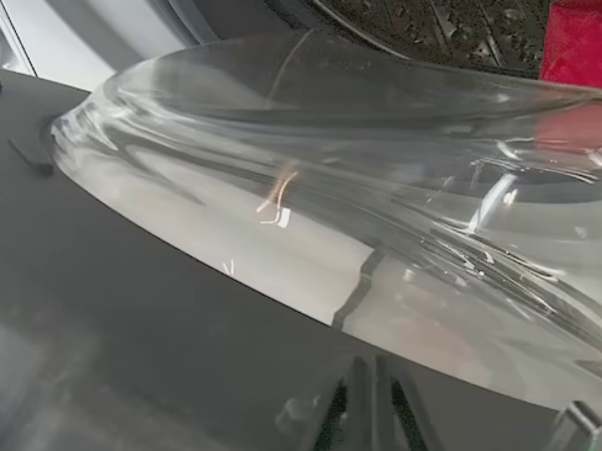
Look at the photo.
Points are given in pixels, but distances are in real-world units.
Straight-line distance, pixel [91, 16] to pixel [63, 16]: 0.015 metres.
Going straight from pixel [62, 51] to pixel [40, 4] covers 0.050 metres.
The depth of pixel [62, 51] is 0.399 metres.
